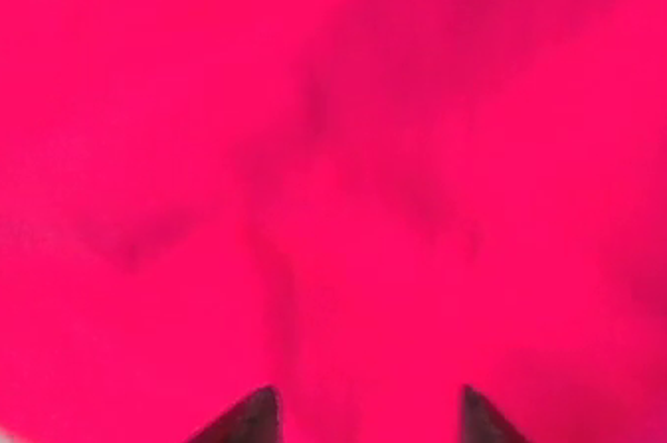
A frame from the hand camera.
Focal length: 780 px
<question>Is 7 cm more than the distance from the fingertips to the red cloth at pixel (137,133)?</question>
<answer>No</answer>
